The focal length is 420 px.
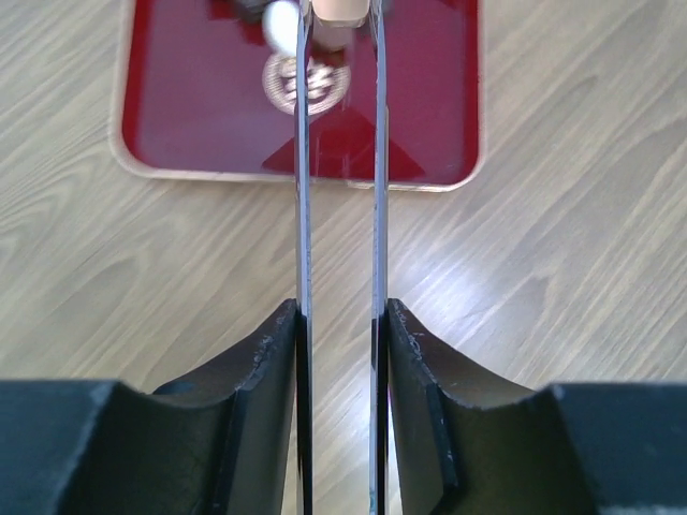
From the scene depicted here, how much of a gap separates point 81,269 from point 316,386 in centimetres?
17.2

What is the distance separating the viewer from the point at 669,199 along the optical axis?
299mm

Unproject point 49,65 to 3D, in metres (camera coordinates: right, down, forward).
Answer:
(-0.204, -0.134, 0.286)

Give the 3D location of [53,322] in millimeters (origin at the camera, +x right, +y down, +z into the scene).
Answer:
(-190, 40, 268)

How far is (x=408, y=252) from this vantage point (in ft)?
0.931

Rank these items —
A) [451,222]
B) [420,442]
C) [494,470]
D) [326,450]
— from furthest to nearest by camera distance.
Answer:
[451,222] → [326,450] → [420,442] → [494,470]

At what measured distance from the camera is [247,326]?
273mm

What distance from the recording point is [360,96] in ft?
0.958

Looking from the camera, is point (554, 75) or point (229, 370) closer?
point (229, 370)

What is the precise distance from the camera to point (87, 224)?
275mm

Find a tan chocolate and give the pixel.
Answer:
(338, 9)

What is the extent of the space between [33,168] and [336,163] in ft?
0.665

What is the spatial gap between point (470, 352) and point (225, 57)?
26.3 cm

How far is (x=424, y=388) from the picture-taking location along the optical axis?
0.079 metres

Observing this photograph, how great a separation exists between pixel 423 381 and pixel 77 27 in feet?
1.131

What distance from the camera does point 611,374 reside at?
0.283 meters

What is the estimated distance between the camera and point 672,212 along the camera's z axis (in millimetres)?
298

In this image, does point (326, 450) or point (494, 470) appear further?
point (326, 450)
